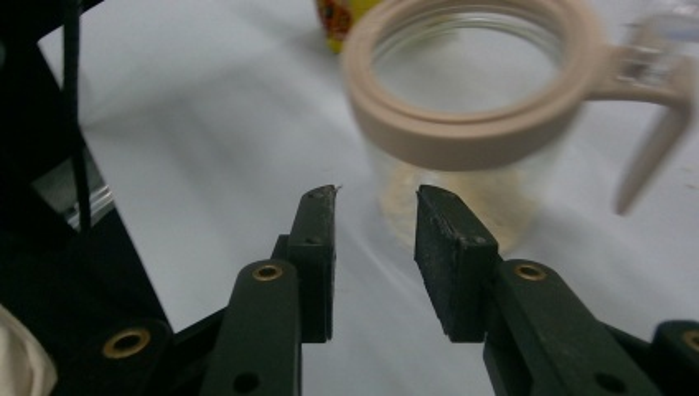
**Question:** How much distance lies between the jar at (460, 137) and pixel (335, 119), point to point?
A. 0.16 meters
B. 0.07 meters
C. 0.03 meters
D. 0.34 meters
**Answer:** A

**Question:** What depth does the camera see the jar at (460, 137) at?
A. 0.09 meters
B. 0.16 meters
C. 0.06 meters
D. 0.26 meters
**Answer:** A

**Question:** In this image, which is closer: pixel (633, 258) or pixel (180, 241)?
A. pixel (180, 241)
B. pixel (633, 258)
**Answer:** B

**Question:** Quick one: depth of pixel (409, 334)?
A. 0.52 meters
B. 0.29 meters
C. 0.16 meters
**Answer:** C

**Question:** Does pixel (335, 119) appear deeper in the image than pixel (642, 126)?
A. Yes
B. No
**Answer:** A

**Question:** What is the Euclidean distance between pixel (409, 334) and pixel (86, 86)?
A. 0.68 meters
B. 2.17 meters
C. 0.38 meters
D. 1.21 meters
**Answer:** C

